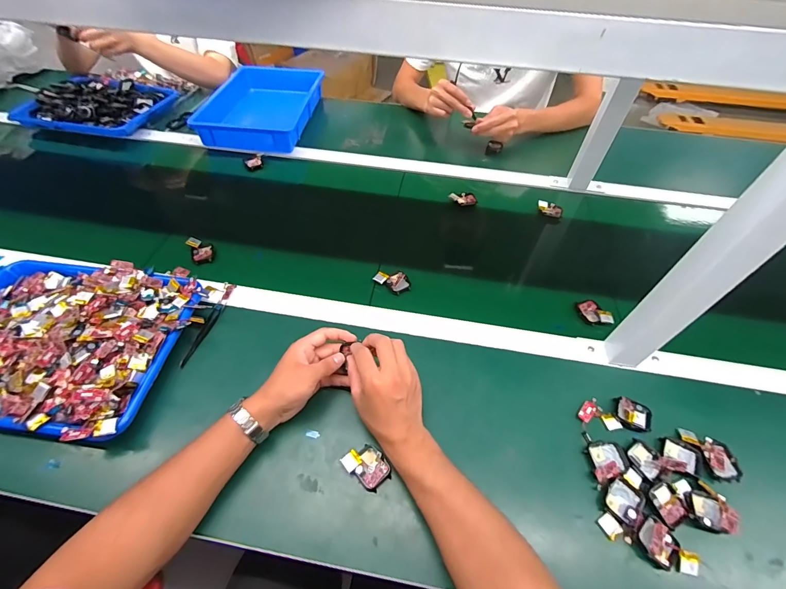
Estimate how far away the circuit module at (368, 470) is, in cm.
43.5
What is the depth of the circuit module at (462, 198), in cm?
76.4
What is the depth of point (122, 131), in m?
0.92
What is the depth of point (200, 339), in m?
0.54
